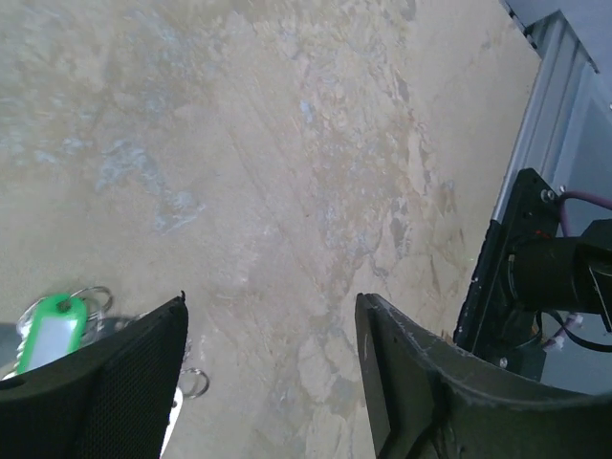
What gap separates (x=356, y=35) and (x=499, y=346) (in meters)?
0.283

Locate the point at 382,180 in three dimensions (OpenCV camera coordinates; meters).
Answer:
(0.058, -0.037, 0.314)

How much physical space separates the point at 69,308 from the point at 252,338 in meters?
0.103

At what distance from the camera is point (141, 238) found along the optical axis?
0.219 m

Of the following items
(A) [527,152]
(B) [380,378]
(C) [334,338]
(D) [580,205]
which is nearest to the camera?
(B) [380,378]

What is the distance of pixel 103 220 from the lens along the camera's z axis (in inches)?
8.25

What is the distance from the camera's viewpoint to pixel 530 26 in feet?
1.567

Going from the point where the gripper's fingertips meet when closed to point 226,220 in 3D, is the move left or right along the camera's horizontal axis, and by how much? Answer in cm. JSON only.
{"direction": "left", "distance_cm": 3.7}

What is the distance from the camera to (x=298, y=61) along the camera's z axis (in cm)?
27.9

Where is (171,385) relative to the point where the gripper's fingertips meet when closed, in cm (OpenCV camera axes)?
(-2.8, 1.9, -3.3)

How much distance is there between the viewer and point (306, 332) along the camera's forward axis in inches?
10.63

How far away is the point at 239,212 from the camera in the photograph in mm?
250

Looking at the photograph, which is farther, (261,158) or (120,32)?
(261,158)

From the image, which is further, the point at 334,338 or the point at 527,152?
the point at 527,152

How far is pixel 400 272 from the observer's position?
12.51 inches

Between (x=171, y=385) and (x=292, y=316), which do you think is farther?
(x=292, y=316)

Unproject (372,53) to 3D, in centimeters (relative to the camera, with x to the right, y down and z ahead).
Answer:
(5.1, -13.5, 31.6)

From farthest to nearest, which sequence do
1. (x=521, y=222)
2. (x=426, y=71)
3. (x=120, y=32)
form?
(x=521, y=222)
(x=426, y=71)
(x=120, y=32)

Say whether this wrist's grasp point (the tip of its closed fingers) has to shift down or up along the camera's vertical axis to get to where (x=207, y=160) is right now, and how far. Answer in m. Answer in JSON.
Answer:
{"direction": "up", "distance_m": 0.066}

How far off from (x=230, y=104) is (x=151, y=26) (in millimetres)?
60

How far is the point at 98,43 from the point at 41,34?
2.6 cm

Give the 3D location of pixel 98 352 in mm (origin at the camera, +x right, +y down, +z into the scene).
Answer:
(-46, 27, 89)

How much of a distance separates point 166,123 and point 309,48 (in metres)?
0.118

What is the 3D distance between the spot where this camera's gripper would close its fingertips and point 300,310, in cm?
12.4

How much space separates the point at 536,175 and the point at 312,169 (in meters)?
0.259

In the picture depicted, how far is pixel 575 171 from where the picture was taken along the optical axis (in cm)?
45.9

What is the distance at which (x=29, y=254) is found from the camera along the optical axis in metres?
0.191
